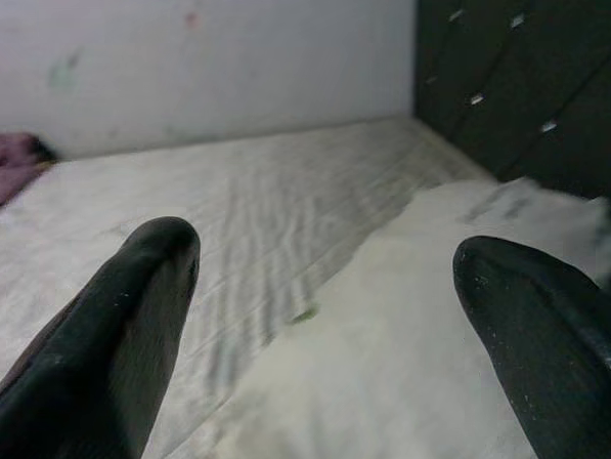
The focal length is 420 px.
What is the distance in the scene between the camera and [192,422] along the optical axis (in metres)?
0.524

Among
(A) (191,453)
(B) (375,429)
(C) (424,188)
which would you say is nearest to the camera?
(B) (375,429)

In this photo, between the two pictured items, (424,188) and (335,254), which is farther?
(424,188)

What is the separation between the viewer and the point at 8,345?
67.1 cm

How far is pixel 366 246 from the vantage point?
0.581 m

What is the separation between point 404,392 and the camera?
36.7cm

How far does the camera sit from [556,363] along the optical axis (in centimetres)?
6.9

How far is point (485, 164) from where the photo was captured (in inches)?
39.88

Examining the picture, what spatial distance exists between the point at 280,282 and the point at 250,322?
0.346ft

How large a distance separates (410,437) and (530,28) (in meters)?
0.794

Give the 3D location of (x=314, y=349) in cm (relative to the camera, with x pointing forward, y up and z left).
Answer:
(43.7, -12.6, -0.9)

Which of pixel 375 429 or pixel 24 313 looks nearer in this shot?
pixel 375 429

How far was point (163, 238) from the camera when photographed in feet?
0.286

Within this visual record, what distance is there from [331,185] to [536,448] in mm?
985

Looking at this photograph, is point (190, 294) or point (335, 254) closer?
point (190, 294)

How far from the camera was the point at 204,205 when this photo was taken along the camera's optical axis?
3.364 ft

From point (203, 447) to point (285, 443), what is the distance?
0.147 metres

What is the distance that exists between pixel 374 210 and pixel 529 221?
15.86 inches

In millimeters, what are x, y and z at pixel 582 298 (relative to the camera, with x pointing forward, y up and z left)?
(69, -11, -46)

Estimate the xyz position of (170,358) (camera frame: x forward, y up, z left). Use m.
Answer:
(0.091, -0.028, 0.030)

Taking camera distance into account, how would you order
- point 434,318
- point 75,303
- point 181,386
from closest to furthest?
point 75,303 → point 434,318 → point 181,386

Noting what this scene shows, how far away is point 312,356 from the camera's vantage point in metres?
0.431

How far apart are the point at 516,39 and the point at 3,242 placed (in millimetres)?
1211
